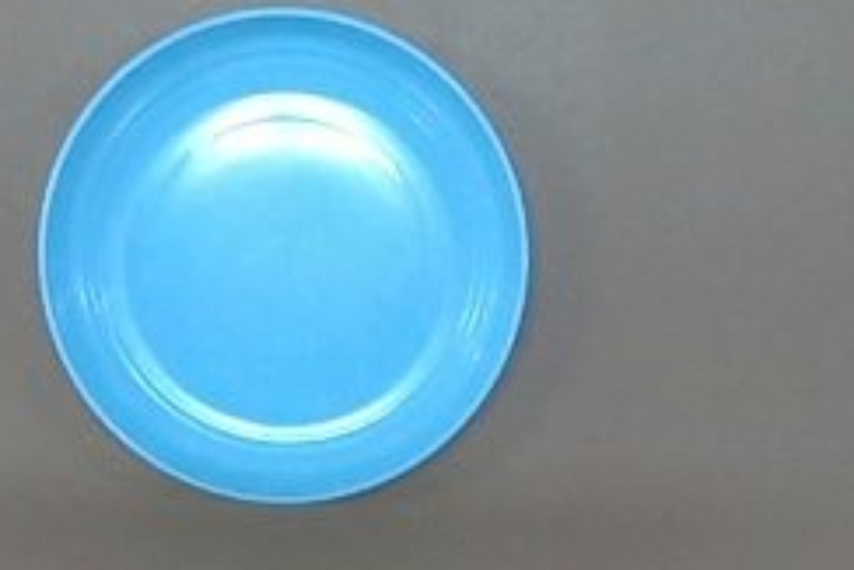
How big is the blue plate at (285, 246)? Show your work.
Real span: about 19.6 cm
Edges: (283, 12), (283, 501)
Span in pixels = 501 - 12 = 489 px
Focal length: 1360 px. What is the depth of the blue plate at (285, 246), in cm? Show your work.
Distance from the camera = focal length * real span / span in pixels = 1360 * 19.6 / 489 = 54.5 cm
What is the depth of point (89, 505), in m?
0.593
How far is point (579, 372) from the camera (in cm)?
57.3
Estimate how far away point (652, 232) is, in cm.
56.1
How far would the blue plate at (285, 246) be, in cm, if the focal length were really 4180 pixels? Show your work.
Distance from the camera = focal length * real span / span in pixels = 4180 * 19.6 / 489 = 167.5 cm
